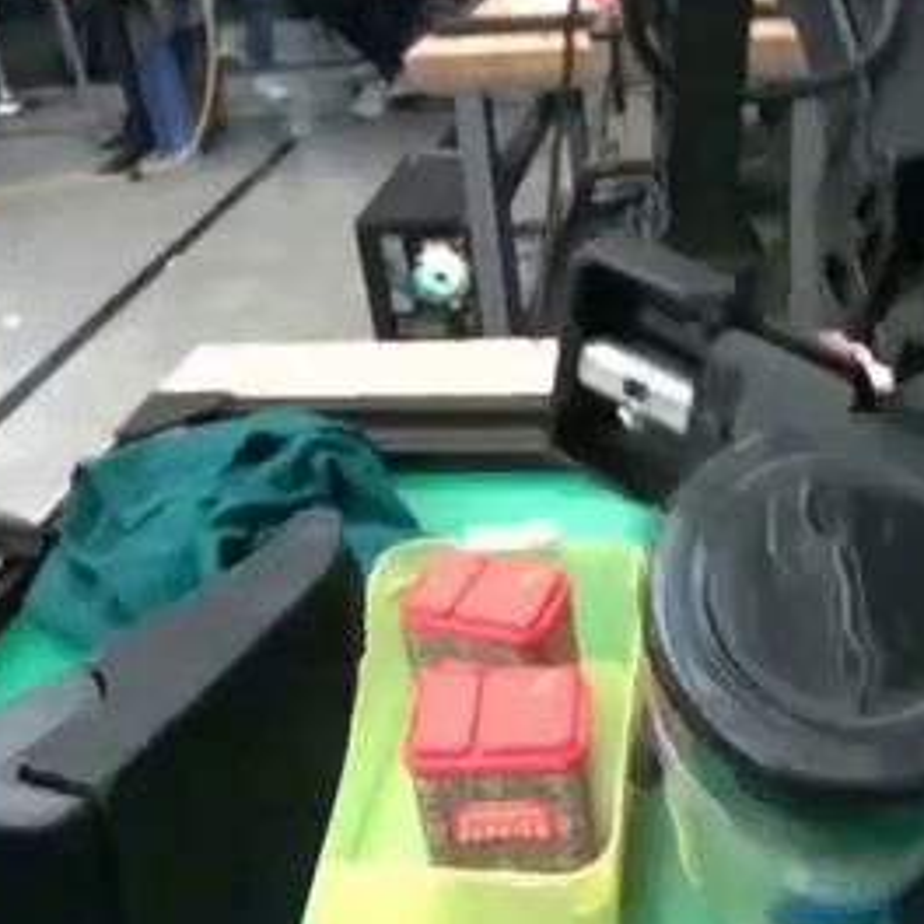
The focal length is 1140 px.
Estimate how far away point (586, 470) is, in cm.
26.5
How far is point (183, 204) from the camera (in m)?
3.988
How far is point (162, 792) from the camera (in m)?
0.065
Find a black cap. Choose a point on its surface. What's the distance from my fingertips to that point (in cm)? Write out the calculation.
Where the fingertips would meet: pixel (683, 572), depth ≈ 11.0 cm
Black cap: pixel (820, 614), depth ≈ 12.3 cm
Forward = object depth − fingertip depth = 12.3 − 11.0 = 1.3 cm
Right of the fingertips ≈ 1.6 cm
Down from the fingertips ≈ 0.7 cm
Total distance = √(forward² + right² + down²) = √(1.3² + 1.6² + 0.7²) = 2.2 cm
